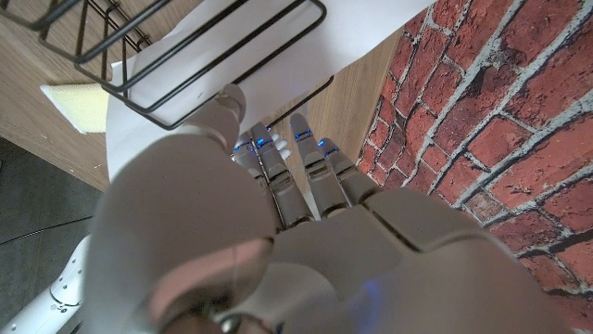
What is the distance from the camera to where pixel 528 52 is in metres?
0.305

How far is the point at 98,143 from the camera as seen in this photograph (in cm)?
35.1

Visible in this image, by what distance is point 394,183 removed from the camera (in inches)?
29.38

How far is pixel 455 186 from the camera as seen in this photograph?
50.2cm

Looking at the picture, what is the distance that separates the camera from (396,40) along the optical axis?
1.589 feet

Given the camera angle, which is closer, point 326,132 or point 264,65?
point 264,65

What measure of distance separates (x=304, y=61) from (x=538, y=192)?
473 millimetres

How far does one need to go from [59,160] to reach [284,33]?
43.3cm

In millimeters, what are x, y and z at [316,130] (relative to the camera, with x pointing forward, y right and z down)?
(603, 71, -111)

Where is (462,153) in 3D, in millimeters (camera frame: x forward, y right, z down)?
(447, 368, -36)

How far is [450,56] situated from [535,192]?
268 mm

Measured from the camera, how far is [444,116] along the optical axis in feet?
1.492

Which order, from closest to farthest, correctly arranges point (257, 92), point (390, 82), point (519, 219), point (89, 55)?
point (89, 55) → point (257, 92) → point (519, 219) → point (390, 82)

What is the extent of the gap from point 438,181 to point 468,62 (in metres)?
0.272

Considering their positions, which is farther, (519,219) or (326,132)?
(326,132)

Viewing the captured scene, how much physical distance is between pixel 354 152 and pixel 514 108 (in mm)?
486

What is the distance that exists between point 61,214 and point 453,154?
60.58 inches

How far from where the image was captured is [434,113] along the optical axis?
47.4 cm

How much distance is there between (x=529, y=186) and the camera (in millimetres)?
362

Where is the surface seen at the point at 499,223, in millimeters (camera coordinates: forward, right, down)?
(438, 438, 99)

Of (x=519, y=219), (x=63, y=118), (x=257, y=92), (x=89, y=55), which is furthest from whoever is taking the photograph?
(x=519, y=219)

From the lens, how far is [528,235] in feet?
1.289

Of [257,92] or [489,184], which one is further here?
[489,184]
